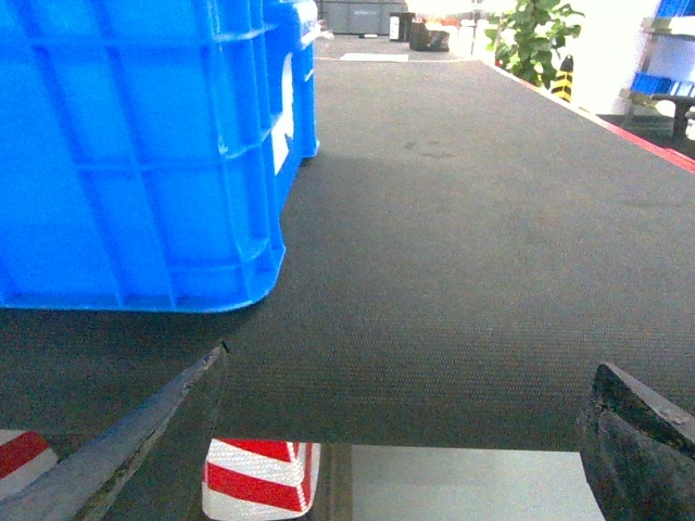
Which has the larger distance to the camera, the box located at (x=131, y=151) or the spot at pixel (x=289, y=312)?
the spot at pixel (x=289, y=312)
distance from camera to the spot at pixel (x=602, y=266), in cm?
32 cm
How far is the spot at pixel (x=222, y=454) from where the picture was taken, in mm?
750 mm
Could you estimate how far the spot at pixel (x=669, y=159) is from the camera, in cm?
56 cm
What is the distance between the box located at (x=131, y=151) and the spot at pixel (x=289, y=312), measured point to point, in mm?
124 mm
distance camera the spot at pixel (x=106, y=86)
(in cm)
18 cm
